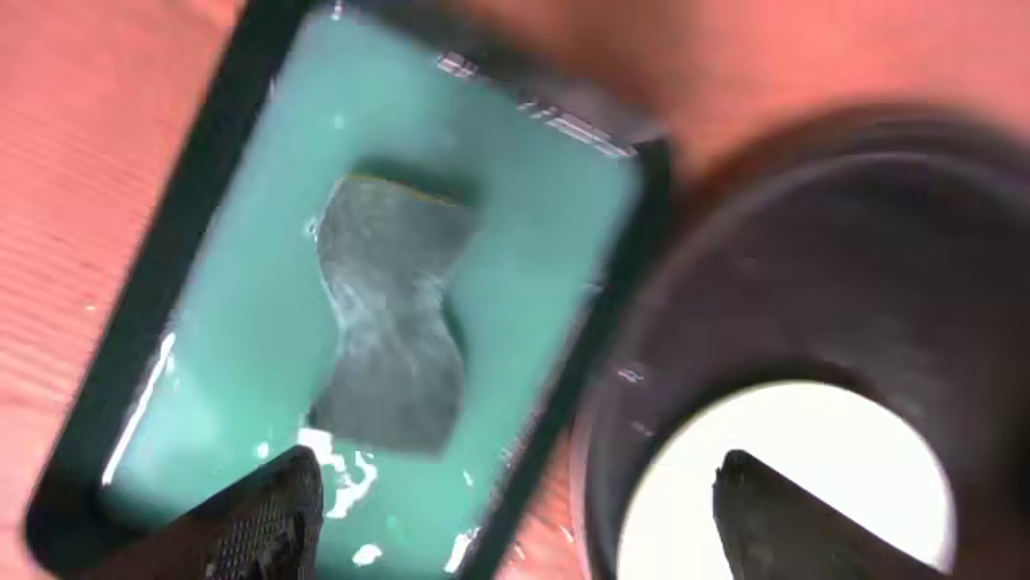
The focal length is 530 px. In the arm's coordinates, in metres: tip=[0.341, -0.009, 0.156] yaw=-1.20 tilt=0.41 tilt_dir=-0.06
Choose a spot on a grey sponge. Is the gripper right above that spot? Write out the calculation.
Grey sponge: pixel (395, 314)
Going straight down, the gripper lands at: (456, 330)
Gap right in the image ≈ -0.028 m
Gap up in the image ≈ 0.011 m
Image right, in the arm's axes = (cos(yaw), sin(yaw)) = (cos(-1.20), sin(-1.20)) = (0.362, -0.932)
Image up, in the arm's axes = (-sin(yaw), cos(yaw)) = (0.932, 0.362)
Move = gap right × image right + gap up × image up = -0.028 × (0.362, -0.932) + 0.011 × (0.932, 0.362) = (0.000, 0.030) m
New position = tip + move = (0.341, -0.009) + (0.000, 0.030) = (0.341, 0.021) m
Length of the move = √(0.000² + 0.030²) = 0.030 m
Lined up (within 0.02 m)? 0.030 ≥ 0.02, so no
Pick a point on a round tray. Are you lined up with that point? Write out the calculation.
Round tray: pixel (773, 242)
Going straight down, the gripper lands at: (456, 330)
Gap right in the image ≈ 0.167 m
Gap up in the image ≈ 0.044 m
Image right, in the arm's axes = (cos(yaw), sin(yaw)) = (cos(-1.20), sin(-1.20)) = (0.362, -0.932)
Image up, in the arm's axes = (-sin(yaw), cos(yaw)) = (0.932, 0.362)
Move = gap right × image right + gap up × image up = 0.167 × (0.362, -0.932) + 0.044 × (0.932, 0.362) = (0.101, -0.140) m
New position = tip + move = (0.341, -0.009) + (0.101, -0.140) = (0.442, -0.149) m
Length of the move = √(0.101² + (-0.140)²) = 0.173 m
Lined up (within 0.02 m)? 0.173 ≥ 0.02, so no
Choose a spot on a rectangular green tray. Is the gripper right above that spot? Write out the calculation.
Rectangular green tray: pixel (210, 290)
Going straight down, the gripper lands at: (456, 330)
Gap right in the image ≈ -0.110 m
Gap up in the image ≈ 0.019 m
Image right, in the arm's axes = (cos(yaw), sin(yaw)) = (cos(-1.20), sin(-1.20)) = (0.362, -0.932)
Image up, in the arm's axes = (-sin(yaw), cos(yaw)) = (0.932, 0.362)
Move = gap right × image right + gap up × image up = -0.110 × (0.362, -0.932) + 0.019 × (0.932, 0.362) = (-0.022, 0.109) m
New position = tip + move = (0.341, -0.009) + (-0.022, 0.109) = (0.319, 0.100) m
Length of the move = √((-0.022)² + 0.109²) = 0.111 m
Lined up (within 0.02 m)? 0.111 ≥ 0.02, so no
